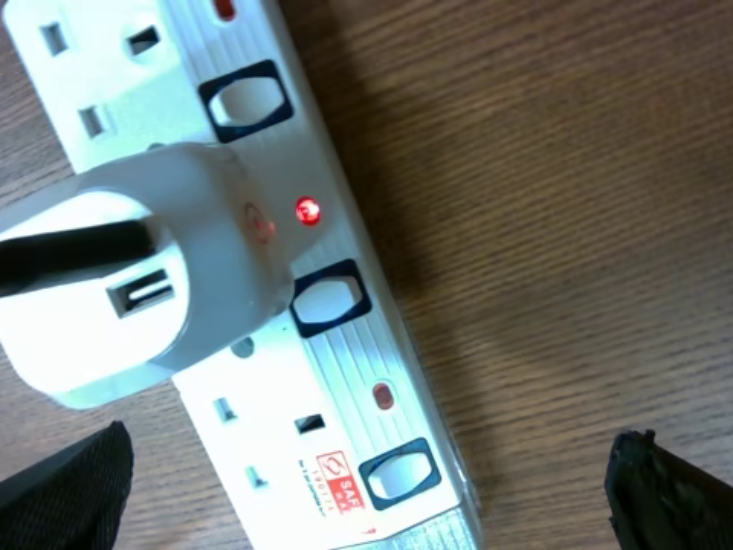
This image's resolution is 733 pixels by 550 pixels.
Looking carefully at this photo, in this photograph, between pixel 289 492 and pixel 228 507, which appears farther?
pixel 228 507

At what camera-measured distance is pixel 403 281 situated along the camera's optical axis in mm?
148

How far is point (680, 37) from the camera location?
0.396ft

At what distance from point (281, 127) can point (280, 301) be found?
4.5 centimetres

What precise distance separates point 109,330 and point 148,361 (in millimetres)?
10

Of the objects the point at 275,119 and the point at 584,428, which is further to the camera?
the point at 584,428

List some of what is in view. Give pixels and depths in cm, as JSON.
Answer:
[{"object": "white power strip", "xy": [345, 397], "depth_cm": 13.4}, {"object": "small red light", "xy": [306, 211], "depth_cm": 12.8}, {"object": "socket", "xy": [376, 511], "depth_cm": 13.9}, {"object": "white adapter", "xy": [132, 291], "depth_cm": 10.0}]

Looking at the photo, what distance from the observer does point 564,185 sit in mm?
133

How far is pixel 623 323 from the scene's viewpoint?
0.139 m

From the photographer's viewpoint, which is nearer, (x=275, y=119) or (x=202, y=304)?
(x=202, y=304)

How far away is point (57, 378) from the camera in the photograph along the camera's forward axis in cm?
10.8

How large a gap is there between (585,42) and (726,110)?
3.9 centimetres

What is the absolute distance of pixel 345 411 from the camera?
135mm

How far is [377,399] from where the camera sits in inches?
5.32

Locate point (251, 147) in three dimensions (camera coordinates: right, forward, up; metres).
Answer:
(-0.029, 0.124, 0.032)

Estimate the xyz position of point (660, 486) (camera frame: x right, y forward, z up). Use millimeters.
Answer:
(47, 78, -34)

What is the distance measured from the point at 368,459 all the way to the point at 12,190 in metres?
0.148

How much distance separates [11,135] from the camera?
16.3 centimetres
